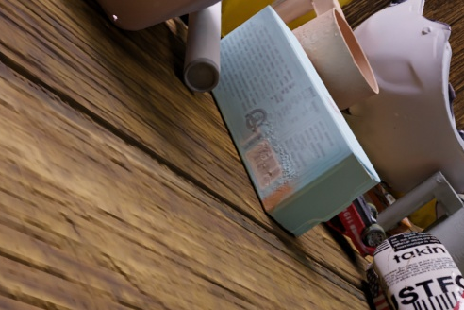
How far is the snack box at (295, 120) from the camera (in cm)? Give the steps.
Opposite edges: (227, 34), (334, 217)
Physical size ~ 16.0 cm
Size in pixels = sqrt((334 - 227)**2 + (217 - 34)**2) = 212 px
Focal length ~ 870 px
Distance from the camera = focal length * physical size / size in pixels = 870 * 16.0 / 212 = 65.7 cm
